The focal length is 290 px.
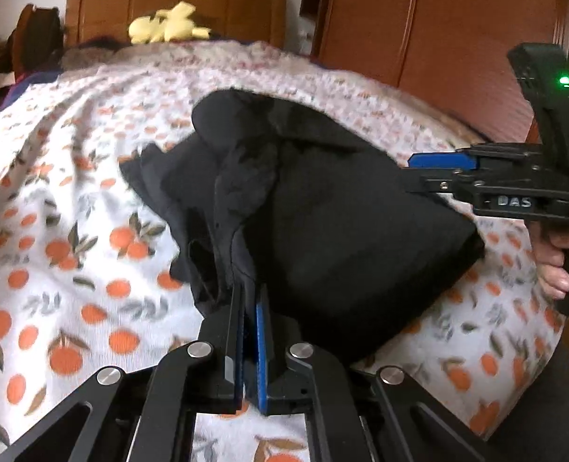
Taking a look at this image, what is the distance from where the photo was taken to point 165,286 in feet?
0.65

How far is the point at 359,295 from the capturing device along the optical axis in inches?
5.72

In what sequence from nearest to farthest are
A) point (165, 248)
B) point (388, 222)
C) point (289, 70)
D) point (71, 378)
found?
point (71, 378), point (388, 222), point (165, 248), point (289, 70)

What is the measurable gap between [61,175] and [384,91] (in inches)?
38.38

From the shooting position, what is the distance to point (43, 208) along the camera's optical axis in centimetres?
22.6

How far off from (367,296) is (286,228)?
5.7 centimetres

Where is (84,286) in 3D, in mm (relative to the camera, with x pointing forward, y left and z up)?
(178, 148, -44)

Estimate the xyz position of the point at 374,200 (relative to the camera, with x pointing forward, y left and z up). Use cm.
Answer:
(18.9, -6.1, 2.0)

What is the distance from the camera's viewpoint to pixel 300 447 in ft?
0.38

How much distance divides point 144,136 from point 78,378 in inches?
15.24

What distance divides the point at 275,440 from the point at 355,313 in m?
0.08

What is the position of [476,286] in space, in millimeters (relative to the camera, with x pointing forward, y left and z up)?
(247, -200, -58)

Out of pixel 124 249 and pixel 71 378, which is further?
pixel 124 249

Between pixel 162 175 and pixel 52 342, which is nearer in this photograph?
pixel 52 342

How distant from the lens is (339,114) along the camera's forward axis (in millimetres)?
688

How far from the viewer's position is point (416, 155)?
22.5 centimetres

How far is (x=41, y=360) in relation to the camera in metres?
0.11

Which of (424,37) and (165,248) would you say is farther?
(424,37)

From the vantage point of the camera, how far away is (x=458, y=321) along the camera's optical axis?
0.681ft

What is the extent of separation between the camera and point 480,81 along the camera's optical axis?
78.4 cm

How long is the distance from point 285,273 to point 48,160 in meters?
0.38

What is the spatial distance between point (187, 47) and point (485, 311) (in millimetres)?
1610

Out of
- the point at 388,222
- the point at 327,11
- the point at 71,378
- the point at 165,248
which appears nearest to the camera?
the point at 71,378
